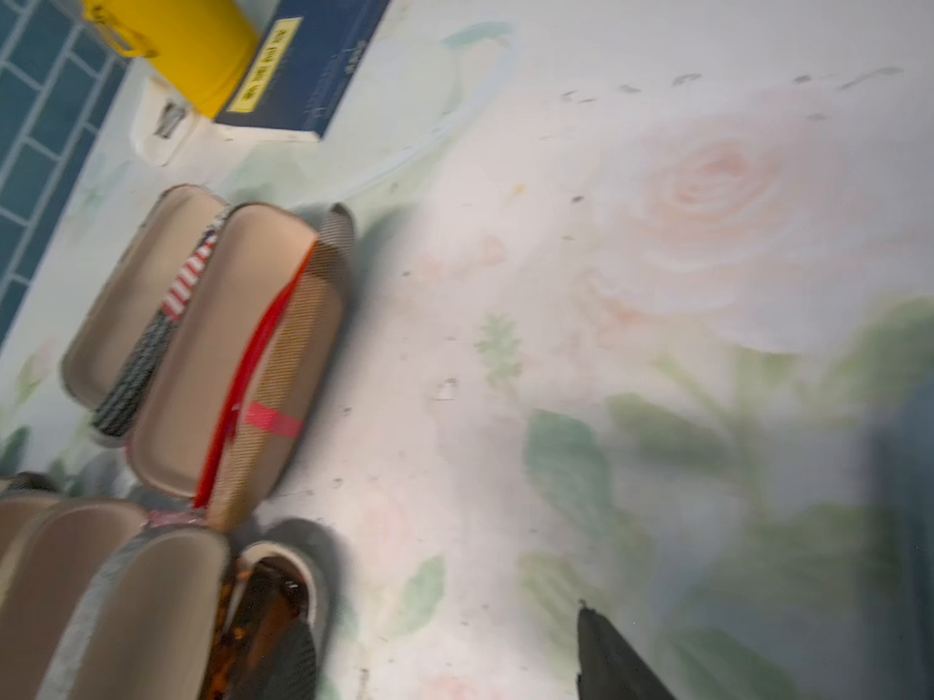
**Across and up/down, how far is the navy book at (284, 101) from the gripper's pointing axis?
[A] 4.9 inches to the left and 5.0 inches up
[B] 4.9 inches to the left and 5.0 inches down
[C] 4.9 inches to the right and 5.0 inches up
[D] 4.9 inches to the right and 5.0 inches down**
A

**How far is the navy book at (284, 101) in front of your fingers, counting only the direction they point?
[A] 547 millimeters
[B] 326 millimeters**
B

